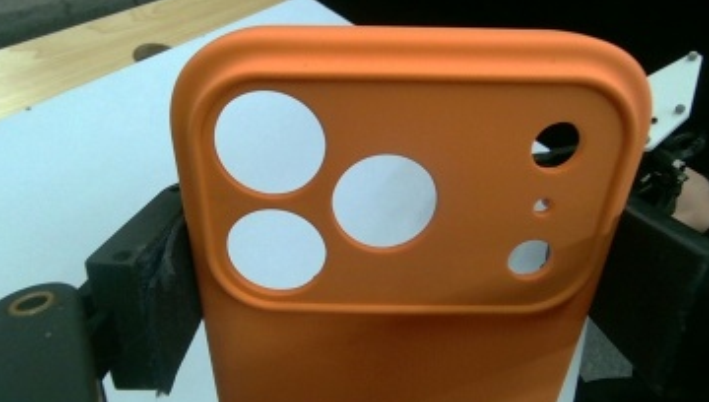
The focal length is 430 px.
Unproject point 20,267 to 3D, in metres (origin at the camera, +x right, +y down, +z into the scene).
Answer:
(-0.220, 0.043, 0.272)

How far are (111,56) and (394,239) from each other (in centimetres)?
35.4

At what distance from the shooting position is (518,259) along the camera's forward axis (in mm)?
417

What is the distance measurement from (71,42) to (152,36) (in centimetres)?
8.3

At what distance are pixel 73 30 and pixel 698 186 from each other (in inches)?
23.62

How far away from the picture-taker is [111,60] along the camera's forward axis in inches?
17.22

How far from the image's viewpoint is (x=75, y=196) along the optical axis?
31.5 centimetres

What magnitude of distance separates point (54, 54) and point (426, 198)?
0.405m

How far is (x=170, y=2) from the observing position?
529 mm

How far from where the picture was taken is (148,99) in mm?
395

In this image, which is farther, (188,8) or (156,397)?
(188,8)

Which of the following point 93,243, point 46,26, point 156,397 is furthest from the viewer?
point 46,26

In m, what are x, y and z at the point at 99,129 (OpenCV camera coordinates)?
(-0.220, -0.062, 0.359)

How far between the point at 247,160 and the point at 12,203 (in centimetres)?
17.9

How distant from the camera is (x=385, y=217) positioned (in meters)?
0.403

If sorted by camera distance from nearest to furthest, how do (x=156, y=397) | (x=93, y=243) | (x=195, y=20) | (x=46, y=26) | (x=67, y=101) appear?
(x=156, y=397) < (x=93, y=243) < (x=67, y=101) < (x=195, y=20) < (x=46, y=26)

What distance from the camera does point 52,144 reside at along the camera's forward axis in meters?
0.334

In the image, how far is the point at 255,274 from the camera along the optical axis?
0.324 metres

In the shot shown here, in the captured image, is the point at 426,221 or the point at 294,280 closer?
the point at 294,280

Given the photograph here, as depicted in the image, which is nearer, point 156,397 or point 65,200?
point 156,397

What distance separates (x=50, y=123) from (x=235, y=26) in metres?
0.246

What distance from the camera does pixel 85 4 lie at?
4.776 ft

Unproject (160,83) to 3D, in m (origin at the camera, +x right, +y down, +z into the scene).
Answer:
(-0.192, -0.116, 0.413)
